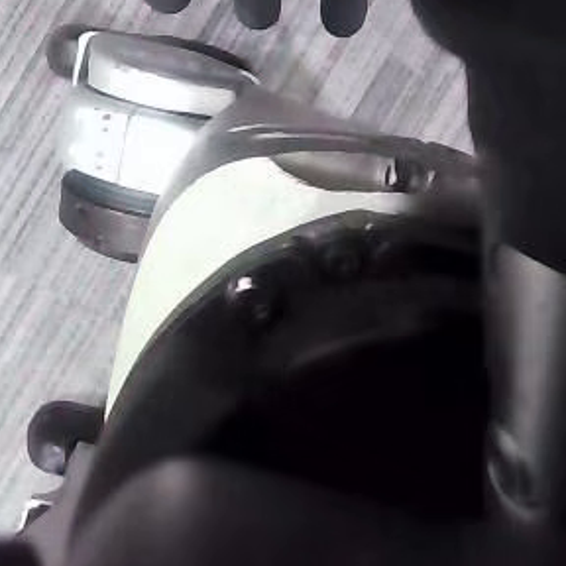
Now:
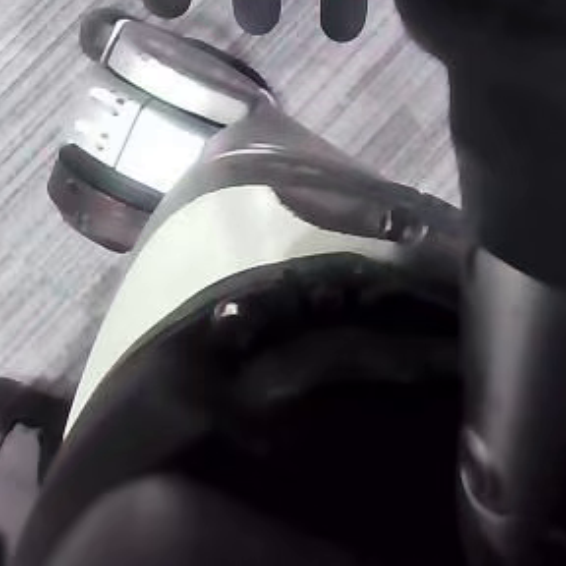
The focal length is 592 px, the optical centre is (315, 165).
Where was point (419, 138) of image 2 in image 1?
[412, 85]
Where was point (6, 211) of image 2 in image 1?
[20, 244]
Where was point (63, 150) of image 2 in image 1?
[66, 177]
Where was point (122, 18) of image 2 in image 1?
[86, 31]
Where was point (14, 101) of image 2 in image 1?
[1, 137]
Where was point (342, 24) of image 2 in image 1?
on the gripper
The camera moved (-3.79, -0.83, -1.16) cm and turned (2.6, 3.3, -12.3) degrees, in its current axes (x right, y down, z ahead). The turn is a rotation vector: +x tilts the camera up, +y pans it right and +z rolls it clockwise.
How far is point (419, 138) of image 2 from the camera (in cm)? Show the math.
Match in image 1: (412, 85)
Lens distortion: small
With the camera's turn undone = (412, 85) rotated by (-2.6, -3.3, 12.3) degrees = (389, 131)
Shift in x = 389 - 419 = -30 px
Pixels from centre = 389 - 315 = 74 px
Depth = (focal length * move right - pixels from centre * move ahead) / shift = (592 * (-3.79) - 74 * (-1.16)) / (-30) = (-2243.68 - (-85.84)) / (-30) = -2157.84 / (-30) = 71.9 cm
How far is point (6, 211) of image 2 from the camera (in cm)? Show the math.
Match in image 1: (20, 244)
Lens distortion: small
With the camera's turn undone = (20, 244) rotated by (-2.6, -3.3, 12.3) degrees = (-39, 203)
Shift in x = -39 - 6 = -45 px
Pixels from centre = -39 - 315 = -354 px
Depth = (focal length * move right - pixels from centre * move ahead) / shift = (592 * (-3.79) - (-354) * (-1.16)) / (-45) = (-2243.68 - 410.64) / (-45) = -2654.32 / (-45) = 59.0 cm
